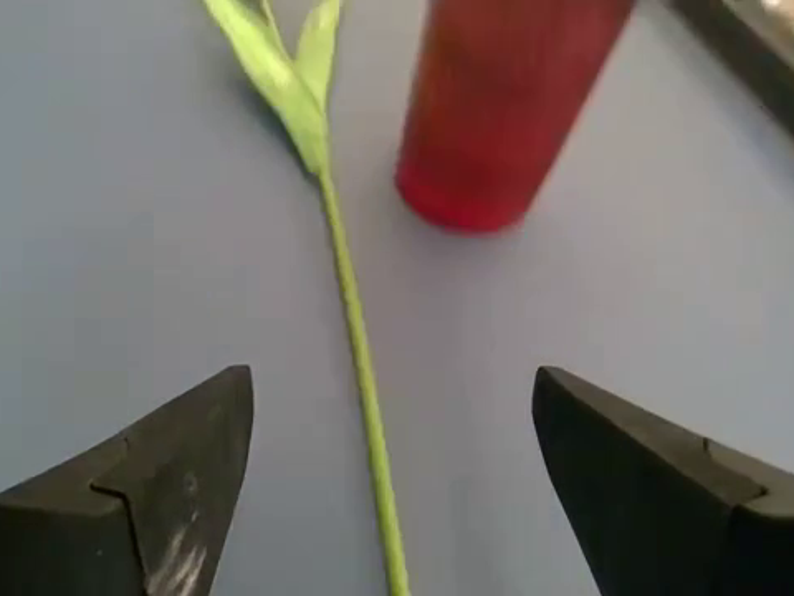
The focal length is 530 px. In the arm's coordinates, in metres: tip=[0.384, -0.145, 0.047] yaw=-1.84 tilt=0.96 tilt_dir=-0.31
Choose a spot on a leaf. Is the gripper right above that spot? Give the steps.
Leaf: at (315, 52)
Where the gripper would land: (374, 463)
Gap right in the picture ≈ -0.023 m
Gap up in the picture ≈ 0.158 m
Picture right, in the arm's axes = (cos(yaw), sin(yaw)) = (cos(-1.84), sin(-1.84)) = (-0.266, -0.964)
Picture up, in the arm's axes = (-sin(yaw), cos(yaw)) = (0.964, -0.266)
Move = gap right × picture right + gap up × picture up = -0.023 × (-0.266, -0.964) + 0.158 × (0.964, -0.266) = (0.158, -0.020) m
New position = tip + move = (0.384, -0.145) + (0.158, -0.020) = (0.542, -0.165) m
Length of the move = √(0.158² + (-0.020)²) = 0.159 m
Lined up (within 0.02 m)? 0.159 ≥ 0.02, so no
